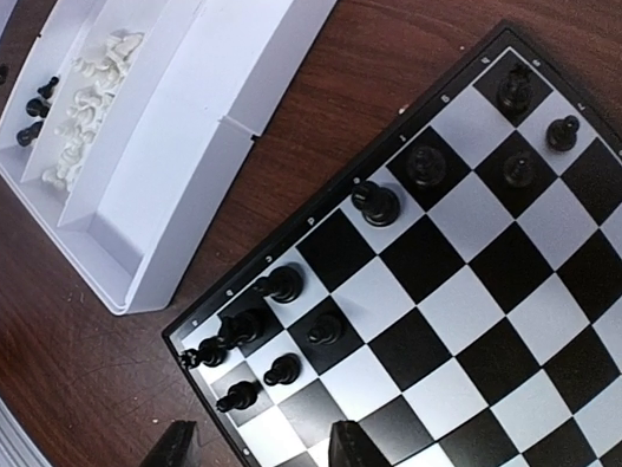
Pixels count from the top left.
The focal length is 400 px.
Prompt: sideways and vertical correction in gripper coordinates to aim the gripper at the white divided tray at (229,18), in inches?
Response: Left 0.9 inches / up 4.7 inches

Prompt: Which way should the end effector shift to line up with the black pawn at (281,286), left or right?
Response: Right

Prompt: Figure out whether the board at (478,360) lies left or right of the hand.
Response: Right

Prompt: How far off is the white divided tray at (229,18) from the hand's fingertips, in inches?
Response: Around 10.6 inches

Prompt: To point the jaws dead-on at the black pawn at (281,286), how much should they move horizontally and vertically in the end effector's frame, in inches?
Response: Right 0.4 inches / down 0.8 inches

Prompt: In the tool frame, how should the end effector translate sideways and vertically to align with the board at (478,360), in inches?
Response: Right 4.0 inches / down 1.4 inches

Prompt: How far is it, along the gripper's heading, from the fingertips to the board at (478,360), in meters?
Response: Around 0.062 meters

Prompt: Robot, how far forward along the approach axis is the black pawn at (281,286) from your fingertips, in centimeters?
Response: Around 11.0 centimeters

